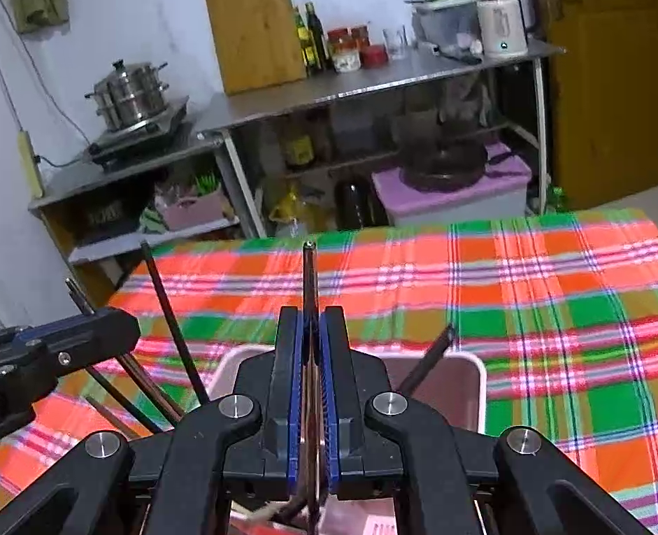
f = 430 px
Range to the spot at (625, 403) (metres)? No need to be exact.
0.28

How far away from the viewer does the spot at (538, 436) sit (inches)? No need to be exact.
3

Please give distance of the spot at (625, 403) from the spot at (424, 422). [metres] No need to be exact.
0.31

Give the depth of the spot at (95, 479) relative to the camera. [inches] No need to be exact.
2

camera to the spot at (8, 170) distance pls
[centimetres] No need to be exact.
110

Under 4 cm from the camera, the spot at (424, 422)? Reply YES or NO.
NO

